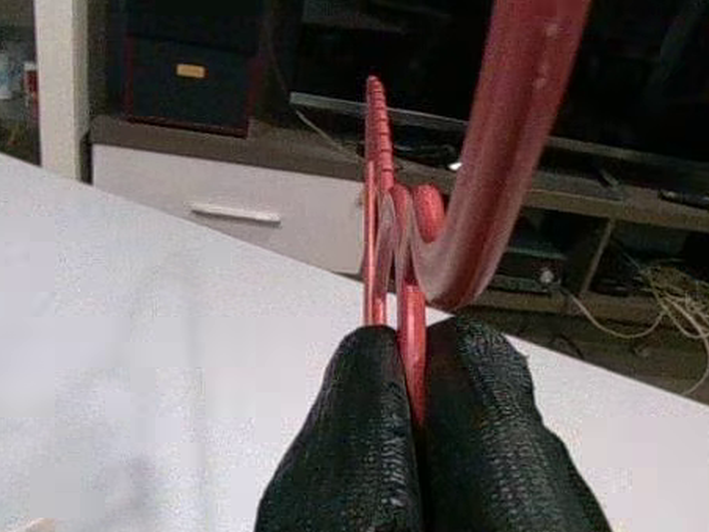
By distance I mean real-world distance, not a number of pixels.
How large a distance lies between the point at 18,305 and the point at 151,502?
7.96 inches

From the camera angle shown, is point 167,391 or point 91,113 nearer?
point 167,391

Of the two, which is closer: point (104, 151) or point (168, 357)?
point (168, 357)

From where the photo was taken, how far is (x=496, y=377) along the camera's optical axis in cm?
7.4

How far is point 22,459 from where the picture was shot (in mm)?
296

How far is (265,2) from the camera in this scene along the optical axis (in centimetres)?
107.0

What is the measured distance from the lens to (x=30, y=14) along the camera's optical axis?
1.05m

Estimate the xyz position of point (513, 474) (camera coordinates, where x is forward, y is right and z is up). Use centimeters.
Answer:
(6.1, 1.5, -2.0)

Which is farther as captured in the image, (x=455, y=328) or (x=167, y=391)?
(x=167, y=391)

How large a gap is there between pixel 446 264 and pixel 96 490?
0.28 metres

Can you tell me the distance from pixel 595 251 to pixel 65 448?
1159 millimetres

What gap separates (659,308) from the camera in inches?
52.77

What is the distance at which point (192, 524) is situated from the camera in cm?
27.9

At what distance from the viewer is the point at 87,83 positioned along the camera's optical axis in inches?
43.38

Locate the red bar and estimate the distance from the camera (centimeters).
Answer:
[413,336], 8.6 centimeters

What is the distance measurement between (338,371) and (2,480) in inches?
10.66

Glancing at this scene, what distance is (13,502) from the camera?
27.2cm

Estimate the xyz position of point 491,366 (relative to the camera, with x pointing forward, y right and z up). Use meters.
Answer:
(0.076, 0.017, -0.012)
